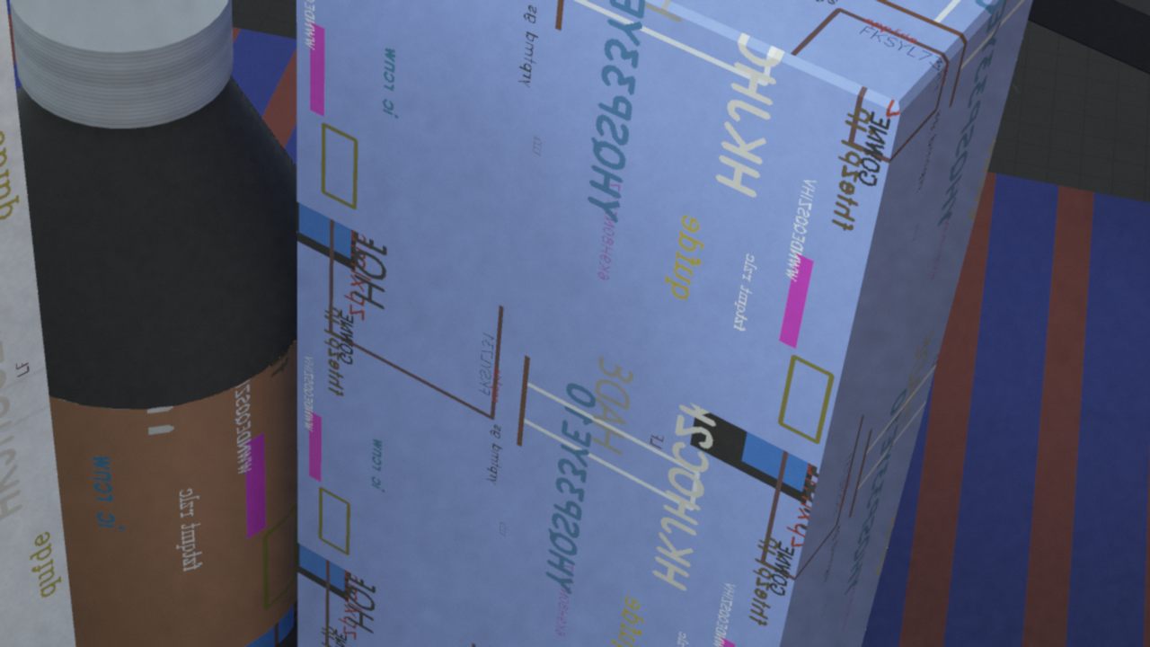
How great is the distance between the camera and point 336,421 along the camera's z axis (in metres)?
0.341

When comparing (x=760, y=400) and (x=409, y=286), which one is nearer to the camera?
(x=760, y=400)

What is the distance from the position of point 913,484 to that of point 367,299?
0.166m

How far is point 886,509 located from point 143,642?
124 millimetres

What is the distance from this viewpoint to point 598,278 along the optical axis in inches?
11.46

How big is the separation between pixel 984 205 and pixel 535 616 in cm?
21.2

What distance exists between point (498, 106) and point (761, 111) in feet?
0.126

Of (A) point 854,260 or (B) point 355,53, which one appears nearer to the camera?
(A) point 854,260

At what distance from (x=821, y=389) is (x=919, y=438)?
186mm

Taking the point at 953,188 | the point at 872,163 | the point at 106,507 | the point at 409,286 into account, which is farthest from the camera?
the point at 106,507

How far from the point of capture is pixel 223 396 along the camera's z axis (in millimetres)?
341

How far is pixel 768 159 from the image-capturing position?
0.866ft

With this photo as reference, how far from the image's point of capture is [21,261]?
259 millimetres

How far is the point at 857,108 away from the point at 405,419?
0.103 metres

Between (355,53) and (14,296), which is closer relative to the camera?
(14,296)

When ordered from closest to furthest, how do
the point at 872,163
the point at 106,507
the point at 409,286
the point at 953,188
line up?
the point at 872,163 → the point at 953,188 → the point at 409,286 → the point at 106,507

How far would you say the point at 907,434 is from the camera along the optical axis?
32.4 cm

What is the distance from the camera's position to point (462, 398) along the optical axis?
321 mm

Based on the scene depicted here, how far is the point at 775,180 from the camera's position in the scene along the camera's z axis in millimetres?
265

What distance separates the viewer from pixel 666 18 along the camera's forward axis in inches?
10.25

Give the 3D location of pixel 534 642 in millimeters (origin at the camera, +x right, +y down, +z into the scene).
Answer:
(-6, 47, 344)

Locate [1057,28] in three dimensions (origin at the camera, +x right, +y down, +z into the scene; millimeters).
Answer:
(84, -51, 403)

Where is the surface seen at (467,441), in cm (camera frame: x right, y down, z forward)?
(-1.5, 1.7, 32.6)
